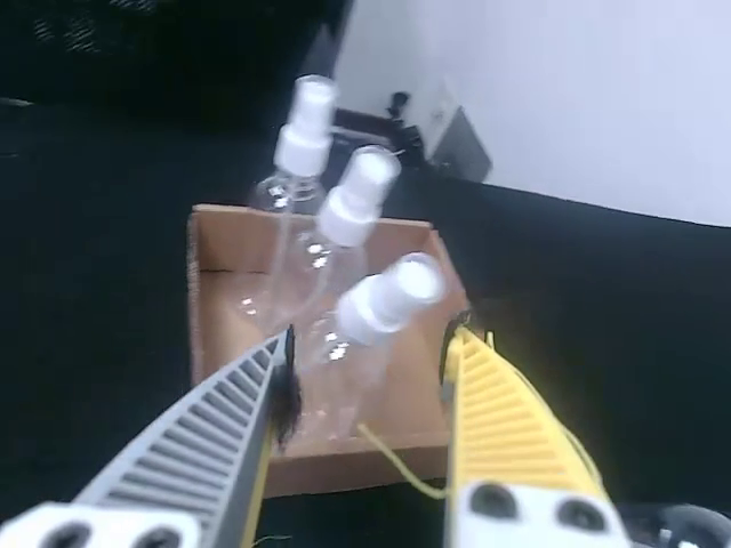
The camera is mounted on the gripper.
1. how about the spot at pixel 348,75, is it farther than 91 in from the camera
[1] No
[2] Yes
1
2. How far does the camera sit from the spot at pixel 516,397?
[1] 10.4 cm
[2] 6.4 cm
1
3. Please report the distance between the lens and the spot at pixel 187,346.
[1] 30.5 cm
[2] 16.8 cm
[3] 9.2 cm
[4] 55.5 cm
1
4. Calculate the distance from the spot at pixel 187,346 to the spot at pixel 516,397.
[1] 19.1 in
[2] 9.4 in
2
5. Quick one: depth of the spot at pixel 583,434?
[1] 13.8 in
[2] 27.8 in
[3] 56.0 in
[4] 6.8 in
1
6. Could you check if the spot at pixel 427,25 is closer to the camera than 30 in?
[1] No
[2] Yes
1
